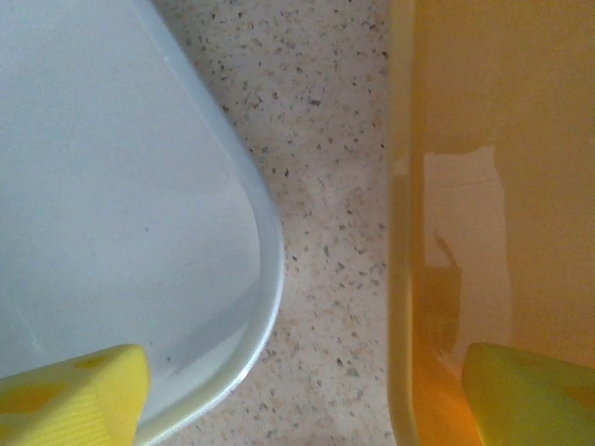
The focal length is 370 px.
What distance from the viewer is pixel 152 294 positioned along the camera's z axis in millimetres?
166

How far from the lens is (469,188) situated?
0.482ft

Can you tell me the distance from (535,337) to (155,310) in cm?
16.2

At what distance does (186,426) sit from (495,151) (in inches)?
7.12

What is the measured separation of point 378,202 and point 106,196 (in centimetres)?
12.4

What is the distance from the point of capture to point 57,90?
170 millimetres

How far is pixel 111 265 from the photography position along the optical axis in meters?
0.17

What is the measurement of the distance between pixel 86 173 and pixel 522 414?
185mm

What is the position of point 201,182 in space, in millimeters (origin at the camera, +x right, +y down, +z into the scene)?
(-43, -20, 162)

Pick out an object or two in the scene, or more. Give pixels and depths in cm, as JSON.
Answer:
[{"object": "orange-yellow tray", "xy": [502, 139], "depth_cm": 14.5}]

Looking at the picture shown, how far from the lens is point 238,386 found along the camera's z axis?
0.537ft

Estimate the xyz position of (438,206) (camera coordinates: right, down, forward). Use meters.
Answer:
(0.057, -0.008, 0.149)

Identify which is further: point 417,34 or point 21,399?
point 417,34

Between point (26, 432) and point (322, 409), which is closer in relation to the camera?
point (26, 432)

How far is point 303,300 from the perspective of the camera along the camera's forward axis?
15.9 centimetres

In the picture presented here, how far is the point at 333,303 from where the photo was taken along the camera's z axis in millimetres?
157

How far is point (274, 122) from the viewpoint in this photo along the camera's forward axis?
159mm

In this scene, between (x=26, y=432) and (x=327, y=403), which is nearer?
(x=26, y=432)
